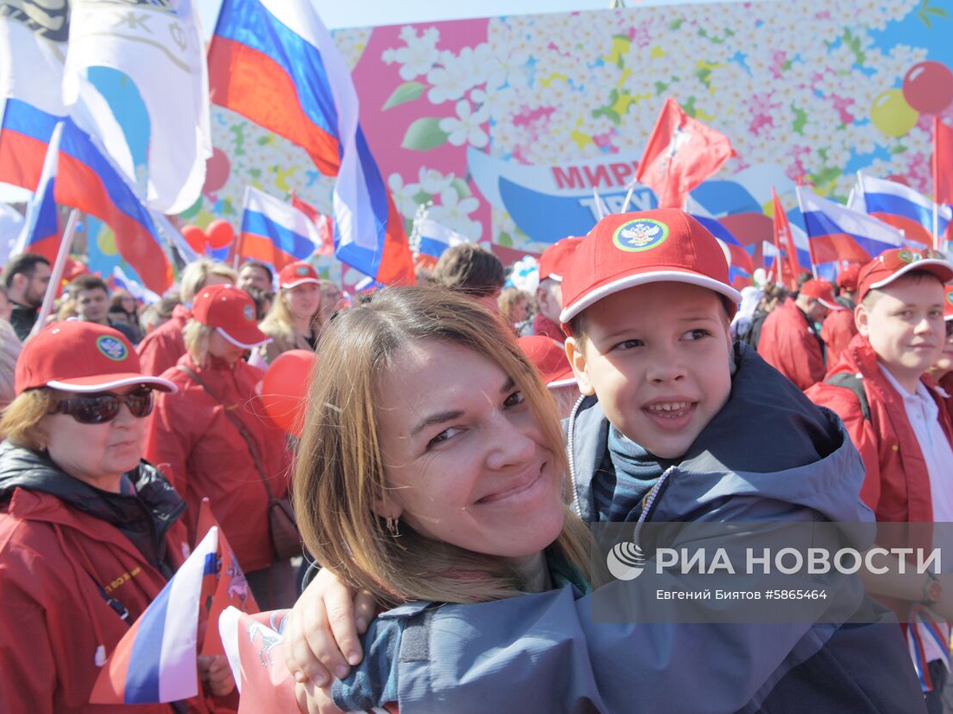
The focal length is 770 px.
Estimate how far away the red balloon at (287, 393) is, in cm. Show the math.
Endpoints: (305, 350), (289, 435)
Actual span ≈ 29.6 cm
Apparent span = √((305 - 289)² + (435 - 350)²) = 86 px
Depth = focal length × actual span / apparent span = 770 × 29.6 / 86 = 265.0 cm
